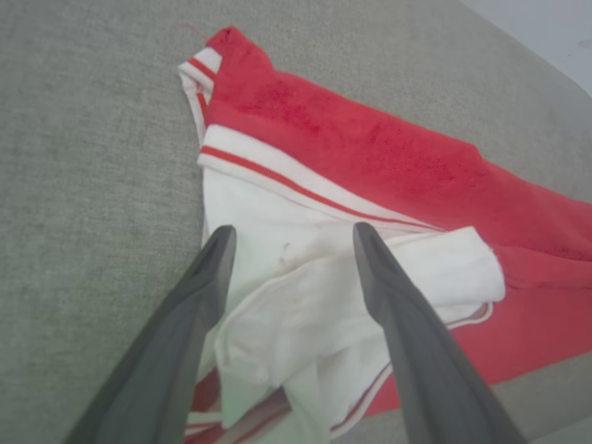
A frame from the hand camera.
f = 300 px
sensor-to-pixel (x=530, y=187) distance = 20.8 cm
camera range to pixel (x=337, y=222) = 15.2 cm
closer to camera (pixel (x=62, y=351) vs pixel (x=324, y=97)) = pixel (x=62, y=351)
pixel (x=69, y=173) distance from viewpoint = 11.8 cm
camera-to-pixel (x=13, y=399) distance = 9.9 cm
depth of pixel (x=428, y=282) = 15.0 cm
